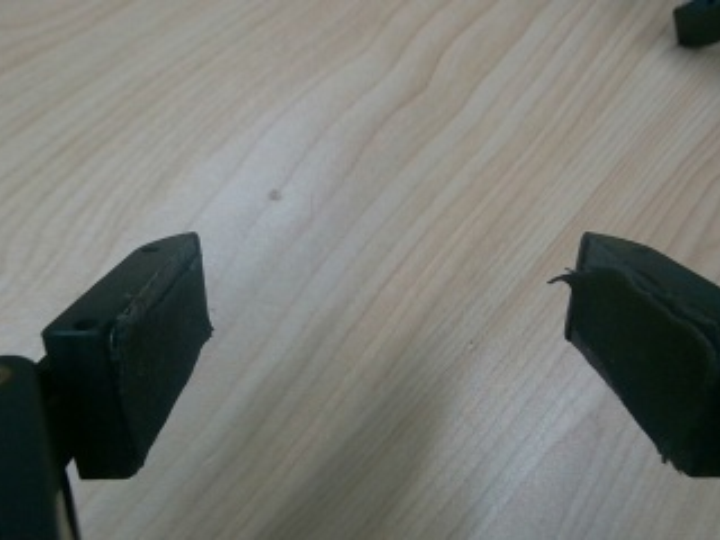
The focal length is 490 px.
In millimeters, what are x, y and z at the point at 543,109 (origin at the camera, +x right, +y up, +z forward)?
(69, 61, 184)

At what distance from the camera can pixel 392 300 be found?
142 millimetres

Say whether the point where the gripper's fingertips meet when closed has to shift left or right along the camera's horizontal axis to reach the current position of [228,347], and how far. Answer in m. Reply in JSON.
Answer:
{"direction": "left", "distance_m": 0.044}

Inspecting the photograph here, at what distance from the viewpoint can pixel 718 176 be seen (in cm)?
18.2

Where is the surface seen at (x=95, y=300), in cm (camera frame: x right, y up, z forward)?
(-4.1, -0.5, 7.4)

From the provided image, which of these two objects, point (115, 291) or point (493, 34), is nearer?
point (115, 291)

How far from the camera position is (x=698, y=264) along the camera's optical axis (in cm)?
16.2

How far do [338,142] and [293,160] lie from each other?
1.7cm

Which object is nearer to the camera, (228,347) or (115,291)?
(115,291)

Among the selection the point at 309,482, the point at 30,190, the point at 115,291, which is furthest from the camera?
the point at 30,190

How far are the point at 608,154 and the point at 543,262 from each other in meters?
0.06

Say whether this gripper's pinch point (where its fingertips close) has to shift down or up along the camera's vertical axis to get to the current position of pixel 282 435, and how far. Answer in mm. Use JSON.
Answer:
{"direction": "down", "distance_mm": 35}

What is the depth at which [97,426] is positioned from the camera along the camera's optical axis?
70mm

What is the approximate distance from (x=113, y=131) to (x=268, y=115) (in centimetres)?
5.0

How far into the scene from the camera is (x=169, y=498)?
0.371 ft

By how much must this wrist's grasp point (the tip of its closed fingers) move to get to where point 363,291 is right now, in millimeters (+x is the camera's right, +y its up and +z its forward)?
(-8, 0, 30)

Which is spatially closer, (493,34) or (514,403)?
(514,403)

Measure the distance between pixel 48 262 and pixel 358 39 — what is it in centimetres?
13.4

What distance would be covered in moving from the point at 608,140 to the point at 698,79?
0.07m

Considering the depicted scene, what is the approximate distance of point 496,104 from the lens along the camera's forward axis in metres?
0.18

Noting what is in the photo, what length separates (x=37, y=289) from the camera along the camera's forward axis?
0.13 m

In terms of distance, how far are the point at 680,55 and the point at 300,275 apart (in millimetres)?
195

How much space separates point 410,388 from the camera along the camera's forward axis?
132 millimetres

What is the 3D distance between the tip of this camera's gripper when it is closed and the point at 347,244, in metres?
0.04

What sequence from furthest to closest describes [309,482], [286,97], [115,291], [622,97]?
[622,97] > [286,97] > [309,482] > [115,291]

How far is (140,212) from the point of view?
0.14 metres

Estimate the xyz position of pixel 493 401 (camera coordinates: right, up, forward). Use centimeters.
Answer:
(3.7, -3.6, 13.4)
